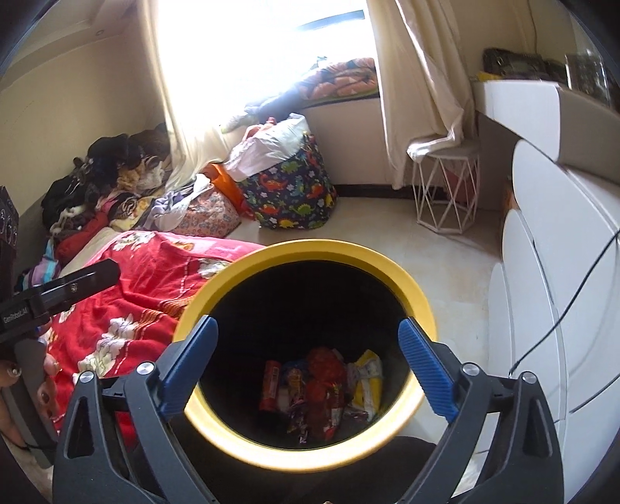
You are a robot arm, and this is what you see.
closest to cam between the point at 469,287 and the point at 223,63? The point at 469,287
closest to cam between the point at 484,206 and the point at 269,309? The point at 269,309
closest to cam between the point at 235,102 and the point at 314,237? The point at 314,237
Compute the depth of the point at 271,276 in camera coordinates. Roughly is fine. About 12 in
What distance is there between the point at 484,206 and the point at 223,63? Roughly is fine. About 86 in
